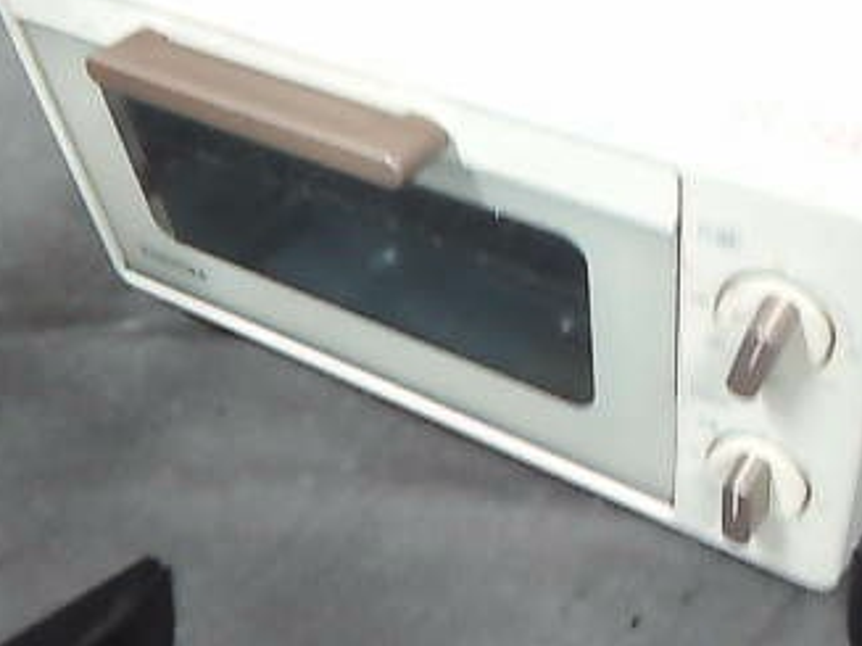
<question>How far is the handle at pixel (378, 146) from me, looking through this camera? (in cm)</question>
<answer>It's roughly 37.4 centimeters from the lens.</answer>
<question>Do you need to move left to be aligned with the handle at pixel (378, 146)? Return a boolean.</question>
<answer>true</answer>
